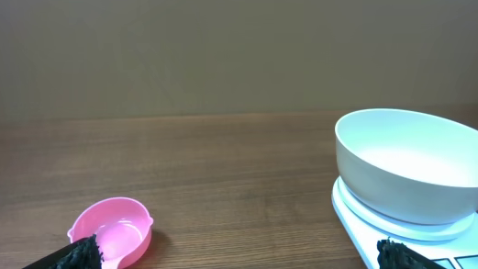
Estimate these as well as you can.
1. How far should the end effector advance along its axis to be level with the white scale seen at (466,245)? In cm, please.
14.9 centimetres.
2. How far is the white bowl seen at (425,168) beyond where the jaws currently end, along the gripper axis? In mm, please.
250 millimetres.
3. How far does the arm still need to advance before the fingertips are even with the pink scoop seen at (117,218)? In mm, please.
186 millimetres.
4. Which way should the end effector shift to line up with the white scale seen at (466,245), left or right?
Right.
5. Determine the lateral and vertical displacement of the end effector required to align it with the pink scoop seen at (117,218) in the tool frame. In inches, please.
Left 5.5 inches, then down 5.4 inches.
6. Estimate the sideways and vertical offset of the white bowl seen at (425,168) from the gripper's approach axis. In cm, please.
Right 22.4 centimetres, then down 11.0 centimetres.
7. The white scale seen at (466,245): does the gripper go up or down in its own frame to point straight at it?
Down.
